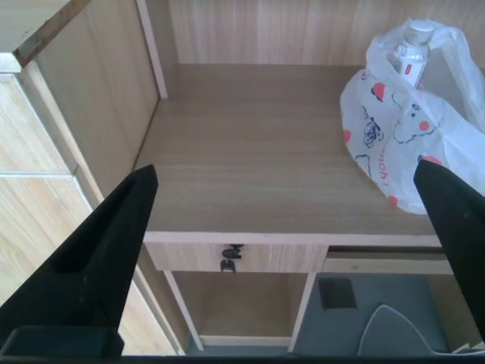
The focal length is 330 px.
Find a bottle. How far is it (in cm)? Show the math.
Location: (409, 55)
Endpoints: (398, 44), (428, 56)
Size in the image = √((428 − 398)² + (56 − 44)²) = 32 px
Real size ≈ 5.4 cm
Depth = focal length × real size / size in the image = 330 × 5.4 / 32 = 55.7 cm
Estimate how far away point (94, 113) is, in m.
0.408
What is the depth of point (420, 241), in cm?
47.7
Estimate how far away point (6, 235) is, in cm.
45.8
